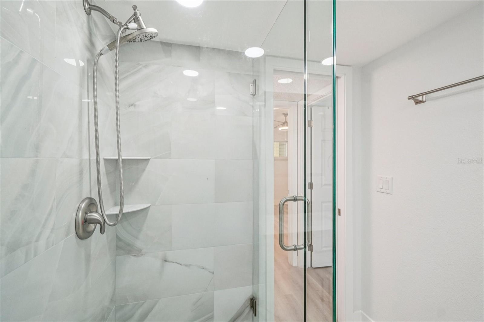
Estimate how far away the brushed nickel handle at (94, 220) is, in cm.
92.4
